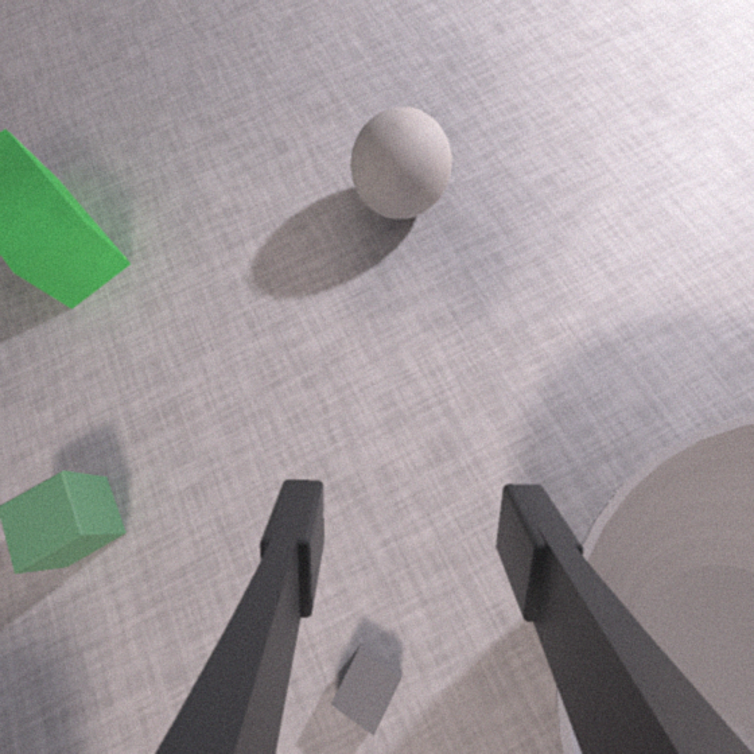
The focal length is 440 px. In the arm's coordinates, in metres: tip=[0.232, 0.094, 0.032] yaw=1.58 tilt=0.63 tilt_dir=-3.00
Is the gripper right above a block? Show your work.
Block: at (368, 688)
Spot straight below the gripper: (412, 518)
Error right in the picture ~ -0.019 m
Error up in the picture ~ -0.068 m
Picture right, in the arm's axes = (cos(yaw), sin(yaw)) = (cos(1.58), sin(1.58)) = (-0.009, 1.000)
Picture up, in the arm's axes = (-sin(yaw), cos(yaw)) = (-1.000, -0.009)
Move = error right * picture right + error up * picture up = -0.019 * (-0.009, 1.000) + (-0.068) * (-1.000, -0.009) = (0.068, -0.018) m
Goal = tip + move = (0.232, 0.094) + (0.068, -0.018) = (0.300, 0.076) m
Distance to move = sqrt(0.068**2 + (-0.018)**2) = 0.070 m
Lined up (within 0.02 m)? 0.070 >= 0.02, so no
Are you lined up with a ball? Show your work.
Ball: at (400, 163)
Spot straight below the gripper: (412, 518)
Error right in the picture ~ -0.004 m
Error up in the picture ~ 0.171 m
Picture right, in the arm's axes = (cos(yaw), sin(yaw)) = (cos(1.58), sin(1.58)) = (-0.009, 1.000)
Picture up, in the arm's axes = (-sin(yaw), cos(yaw)) = (-1.000, -0.009)
Move = error right * picture right + error up * picture up = -0.004 * (-0.009, 1.000) + 0.171 * (-1.000, -0.009) = (-0.171, -0.006) m
Goal = tip + move = (0.232, 0.094) + (-0.171, -0.006) = (0.061, 0.088) m
Distance to move = sqrt((-0.171)**2 + (-0.006)**2) = 0.171 m
Lined up (within 0.02 m)? 0.171 >= 0.02, so no
